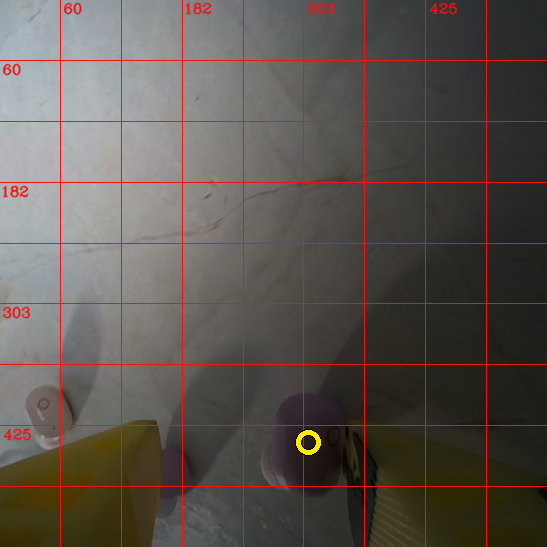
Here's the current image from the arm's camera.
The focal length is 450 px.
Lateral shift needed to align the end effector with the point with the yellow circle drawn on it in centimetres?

right: 1.2cm

